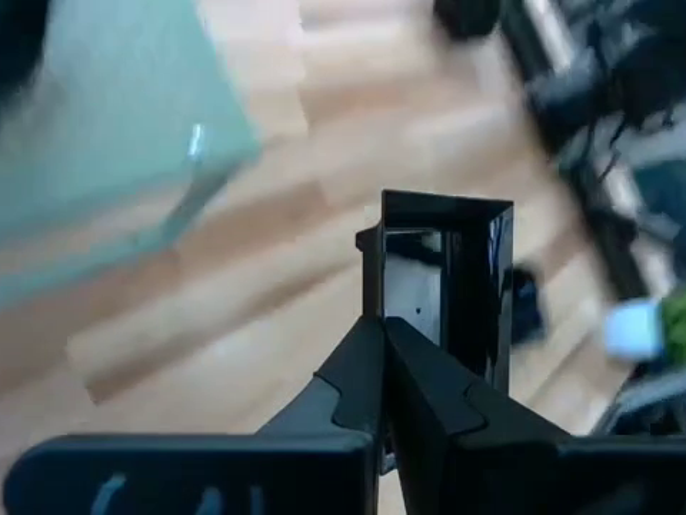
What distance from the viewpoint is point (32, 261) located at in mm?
280

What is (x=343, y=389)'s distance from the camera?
0.069m

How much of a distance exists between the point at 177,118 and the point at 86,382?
0.186 metres

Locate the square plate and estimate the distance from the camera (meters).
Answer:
(445, 286), 0.137 meters

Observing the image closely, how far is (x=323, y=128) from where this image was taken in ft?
1.416

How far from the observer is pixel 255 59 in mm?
404

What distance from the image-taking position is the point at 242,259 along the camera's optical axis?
358 mm

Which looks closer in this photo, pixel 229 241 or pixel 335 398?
pixel 335 398

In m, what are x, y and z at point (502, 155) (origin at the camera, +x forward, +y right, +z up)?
(0.586, 0.202, 0.129)

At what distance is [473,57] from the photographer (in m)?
0.595

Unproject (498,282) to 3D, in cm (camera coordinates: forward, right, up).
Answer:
(13.3, 4.4, -0.7)

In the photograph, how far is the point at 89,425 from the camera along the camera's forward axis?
0.279 meters

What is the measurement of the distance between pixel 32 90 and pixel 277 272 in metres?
0.231

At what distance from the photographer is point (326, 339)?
386 millimetres

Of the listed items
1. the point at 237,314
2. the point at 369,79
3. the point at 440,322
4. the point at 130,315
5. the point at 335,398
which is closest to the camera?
the point at 335,398

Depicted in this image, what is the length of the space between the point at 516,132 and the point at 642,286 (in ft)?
1.016

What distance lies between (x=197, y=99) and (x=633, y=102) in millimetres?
561

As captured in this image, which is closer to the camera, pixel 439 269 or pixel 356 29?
pixel 439 269
